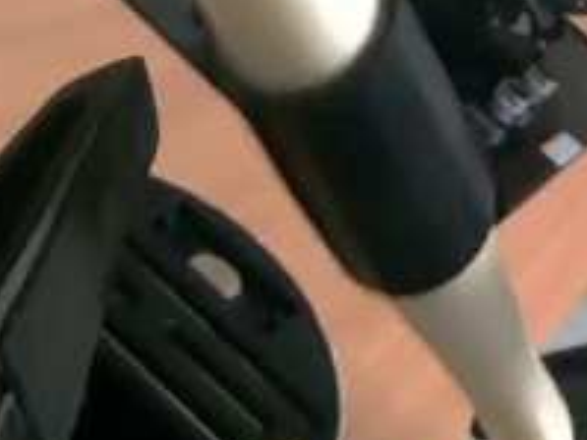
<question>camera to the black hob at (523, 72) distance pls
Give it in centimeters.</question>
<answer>~103.1 centimeters</answer>
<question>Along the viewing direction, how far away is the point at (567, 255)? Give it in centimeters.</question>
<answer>~88.0 centimeters</answer>
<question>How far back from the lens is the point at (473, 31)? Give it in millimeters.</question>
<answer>~1036 millimeters</answer>
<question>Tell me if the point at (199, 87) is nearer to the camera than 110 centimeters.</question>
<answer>Yep</answer>
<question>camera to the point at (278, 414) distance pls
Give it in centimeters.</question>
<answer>~28.3 centimeters</answer>
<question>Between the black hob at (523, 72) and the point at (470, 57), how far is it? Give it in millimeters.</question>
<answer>~67 millimeters</answer>
